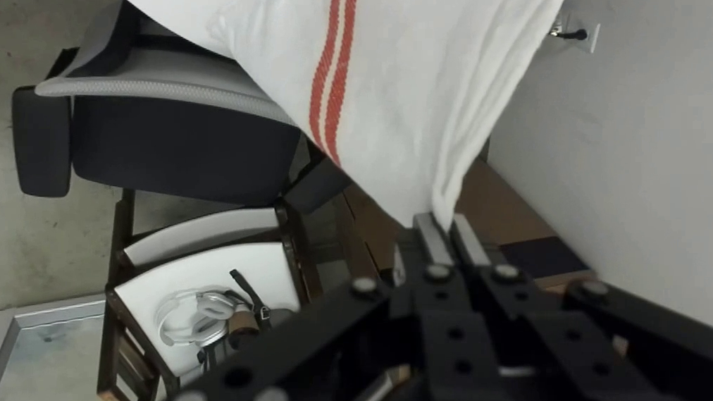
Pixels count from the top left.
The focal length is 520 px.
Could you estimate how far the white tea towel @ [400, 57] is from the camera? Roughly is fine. approximately 18 cm
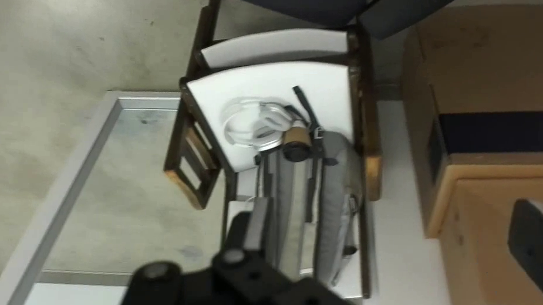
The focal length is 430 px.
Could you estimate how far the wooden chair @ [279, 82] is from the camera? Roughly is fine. approximately 120 cm
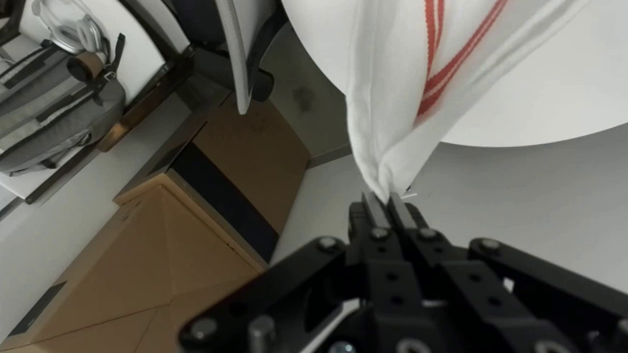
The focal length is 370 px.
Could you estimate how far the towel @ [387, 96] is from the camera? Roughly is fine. approximately 17 cm
